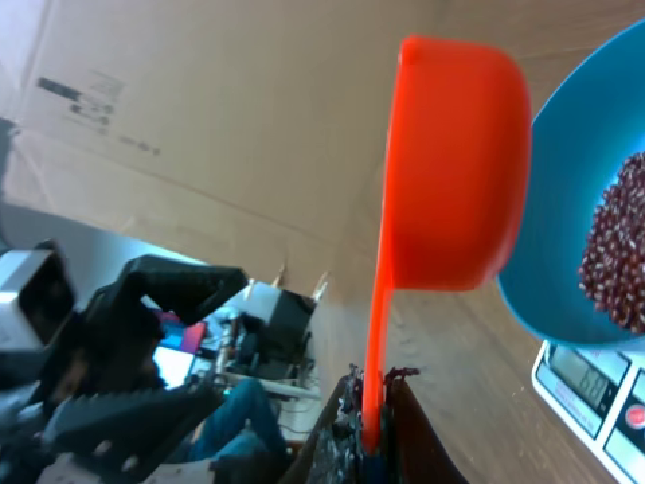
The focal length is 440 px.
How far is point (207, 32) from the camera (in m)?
0.804
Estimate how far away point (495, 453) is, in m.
0.353
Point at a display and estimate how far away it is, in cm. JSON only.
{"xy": [571, 367], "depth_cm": 29.3}
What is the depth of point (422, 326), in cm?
53.6
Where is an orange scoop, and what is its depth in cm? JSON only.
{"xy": [458, 149], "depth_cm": 9.1}
